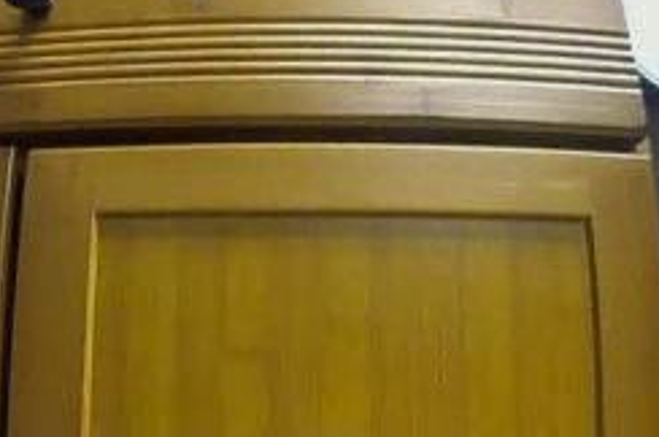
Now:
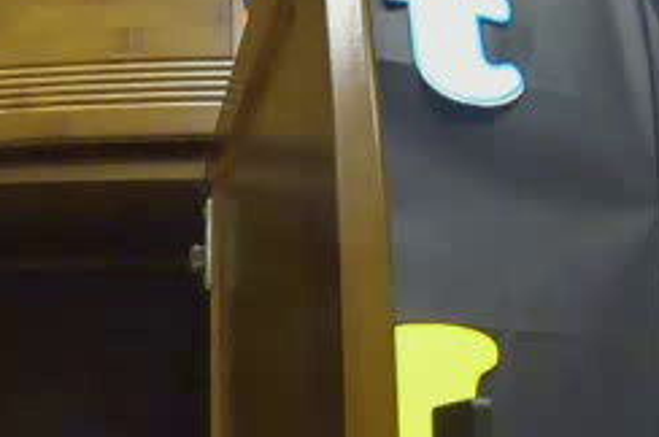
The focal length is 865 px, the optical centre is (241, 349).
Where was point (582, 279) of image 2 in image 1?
out of view
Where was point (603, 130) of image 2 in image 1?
out of view
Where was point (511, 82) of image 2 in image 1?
out of view
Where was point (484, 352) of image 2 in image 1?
out of view
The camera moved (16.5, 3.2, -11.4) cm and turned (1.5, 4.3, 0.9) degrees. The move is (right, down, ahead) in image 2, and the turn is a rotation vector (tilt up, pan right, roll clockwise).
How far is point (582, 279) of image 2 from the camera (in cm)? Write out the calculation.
In image 1: out of view, so can't triangulate
Estimated depth ≈ 114.4 cm
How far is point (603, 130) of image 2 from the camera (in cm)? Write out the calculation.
In image 1: out of view, so can't triangulate
Estimated depth ≈ 119.2 cm
